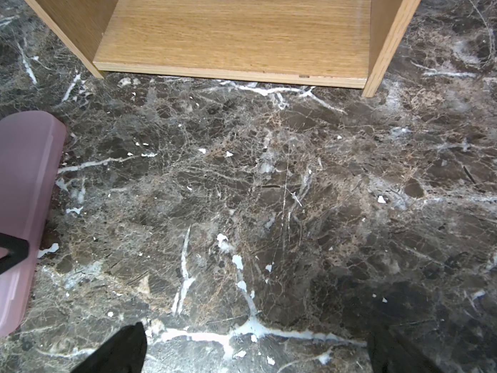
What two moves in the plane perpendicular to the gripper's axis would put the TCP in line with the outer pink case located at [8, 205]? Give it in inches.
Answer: 9.7 inches to the left, 1.1 inches down
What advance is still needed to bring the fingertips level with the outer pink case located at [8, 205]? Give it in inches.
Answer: approximately 5.7 inches
